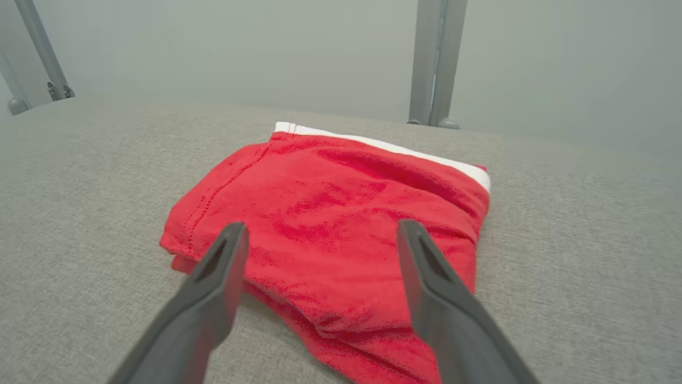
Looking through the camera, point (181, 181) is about 32.1 cm away.
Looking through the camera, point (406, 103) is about 70.5 cm away.
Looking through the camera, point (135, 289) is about 22.1 cm away.
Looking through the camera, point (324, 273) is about 17.8 cm away.
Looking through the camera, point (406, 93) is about 69.5 cm away.
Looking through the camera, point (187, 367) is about 6.7 cm away.
